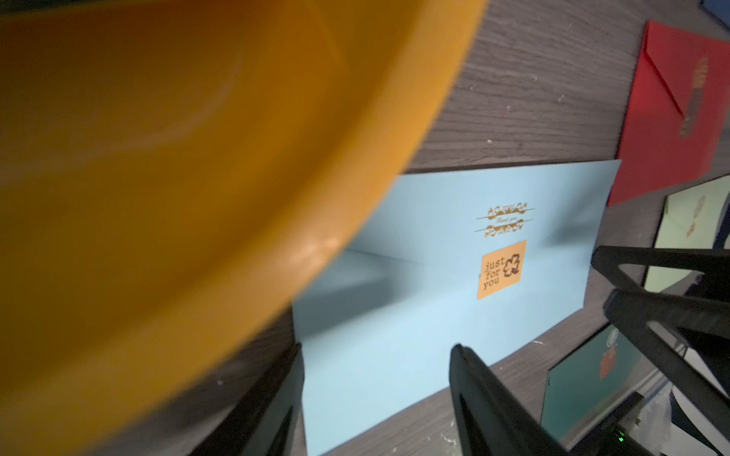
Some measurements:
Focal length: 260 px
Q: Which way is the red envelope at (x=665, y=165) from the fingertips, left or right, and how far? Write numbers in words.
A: ten inches to the right
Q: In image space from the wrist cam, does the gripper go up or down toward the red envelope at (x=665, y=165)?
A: up
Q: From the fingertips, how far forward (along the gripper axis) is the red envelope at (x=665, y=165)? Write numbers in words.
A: six inches
